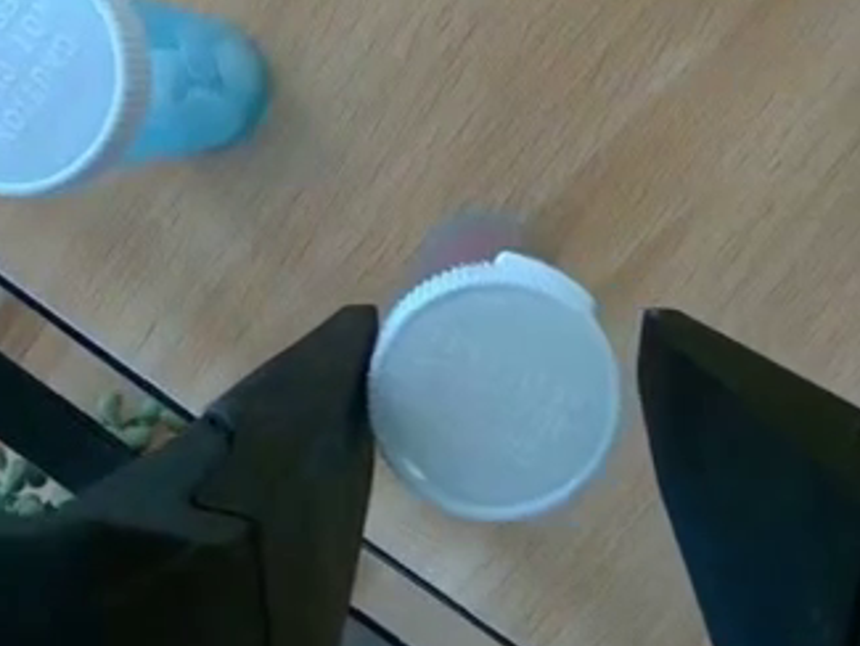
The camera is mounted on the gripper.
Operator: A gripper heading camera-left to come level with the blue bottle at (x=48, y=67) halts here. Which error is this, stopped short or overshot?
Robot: stopped short
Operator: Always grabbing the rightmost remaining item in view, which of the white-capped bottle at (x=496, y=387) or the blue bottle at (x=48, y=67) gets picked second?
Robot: the blue bottle
